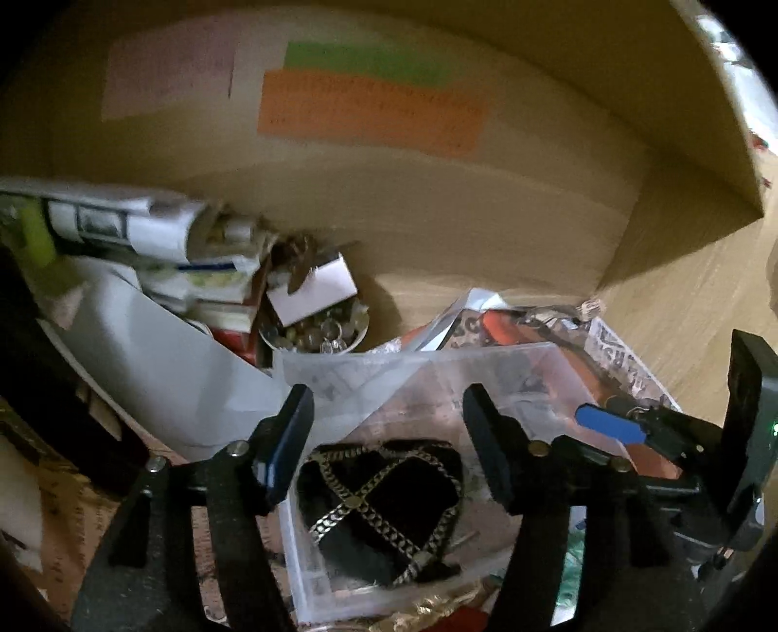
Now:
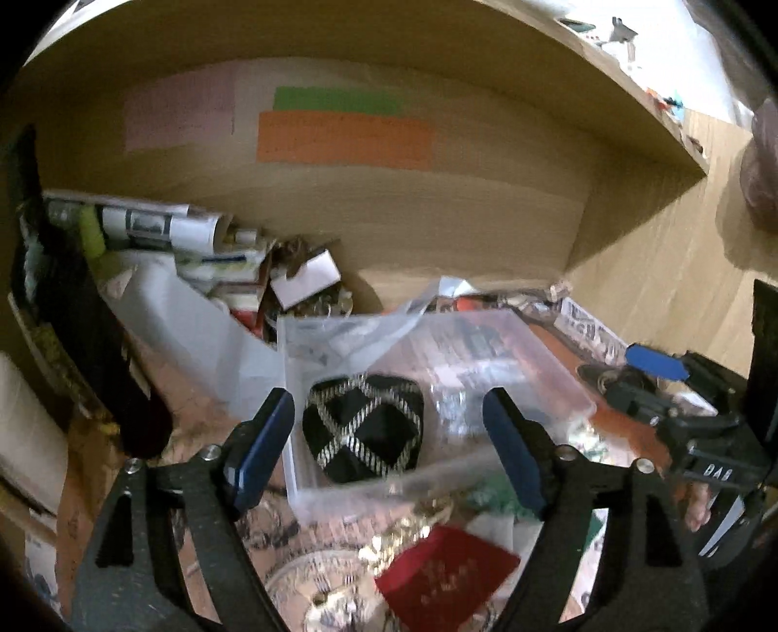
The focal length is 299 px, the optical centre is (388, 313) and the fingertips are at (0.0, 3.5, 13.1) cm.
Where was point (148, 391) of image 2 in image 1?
[117, 431]
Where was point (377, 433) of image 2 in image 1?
[400, 498]
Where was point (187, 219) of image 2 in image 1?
[151, 219]
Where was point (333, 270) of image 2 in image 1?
[347, 281]
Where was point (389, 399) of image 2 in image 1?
[414, 456]
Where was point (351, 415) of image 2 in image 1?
[366, 478]
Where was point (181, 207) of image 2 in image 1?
[146, 198]
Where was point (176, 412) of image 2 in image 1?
[154, 452]
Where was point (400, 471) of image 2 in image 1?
[433, 557]
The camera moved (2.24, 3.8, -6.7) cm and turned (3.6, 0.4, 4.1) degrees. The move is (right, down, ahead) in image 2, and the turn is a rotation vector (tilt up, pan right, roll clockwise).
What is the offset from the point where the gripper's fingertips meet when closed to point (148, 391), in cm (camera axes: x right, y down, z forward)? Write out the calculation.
Same point in image 1: (117, 431)
Lens distortion: too large to triangulate
Depth ~ 19.4 cm
Right of the camera ~ -21.3 cm
Down from the camera ~ 6.9 cm
From the fingertips = (right, down, depth) - fingertips = (-21.3, 6.9, 19.4) - (0.0, 3.5, 13.1) = (-21.3, 3.4, 6.3) cm
Between the fingers? no
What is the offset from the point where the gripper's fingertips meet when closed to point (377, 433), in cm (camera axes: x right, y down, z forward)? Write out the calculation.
Same point in image 1: (400, 498)
Lens distortion: too large to triangulate
Depth ~ 21.3 cm
Right of the camera ~ -0.8 cm
Down from the camera ~ 9.0 cm
From the fingertips = (right, down, depth) - fingertips = (-0.8, 9.0, 21.3) - (0.0, 3.5, 13.1) = (-0.8, 5.5, 8.2) cm
Between the fingers? no
